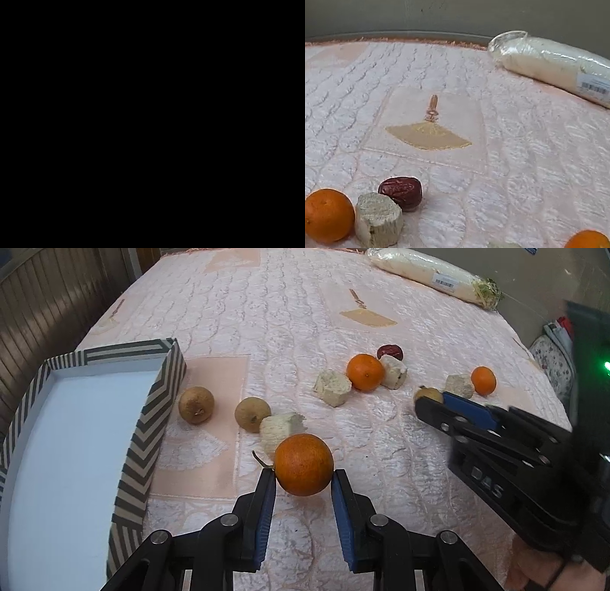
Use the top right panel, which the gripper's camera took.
Please tell me the depth of the surface at (x=533, y=63) as seen from the camera. Give it in cm. A rough figure will do. 37
Please tell me the depth of the surface at (x=357, y=16) as seen from the camera. Give it in cm. A rough figure will do. 66
Please tell me the depth of the surface at (x=536, y=67) as seen from the camera. Give it in cm. A rough figure will do. 37
Please tell me the depth of the surface at (x=442, y=210) as seen from the camera. Give it in cm. A rough figure will do. 17
